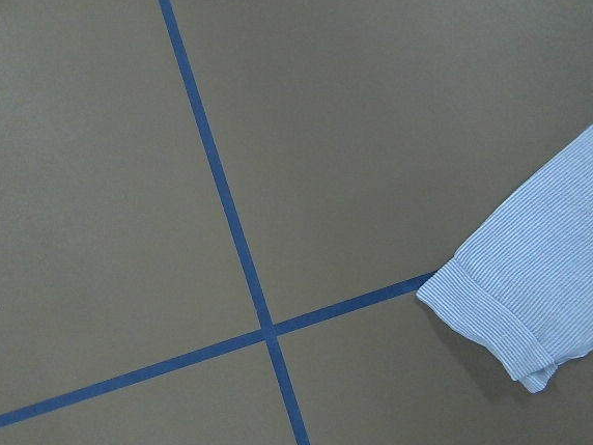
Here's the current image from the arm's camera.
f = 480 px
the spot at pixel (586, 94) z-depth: 40.9 cm.
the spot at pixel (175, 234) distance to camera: 41.7 cm.
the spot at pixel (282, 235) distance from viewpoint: 41.0 cm.
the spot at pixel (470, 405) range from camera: 38.0 cm.
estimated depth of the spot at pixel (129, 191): 42.7 cm.
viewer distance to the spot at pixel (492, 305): 38.0 cm.
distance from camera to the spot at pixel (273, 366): 39.5 cm.
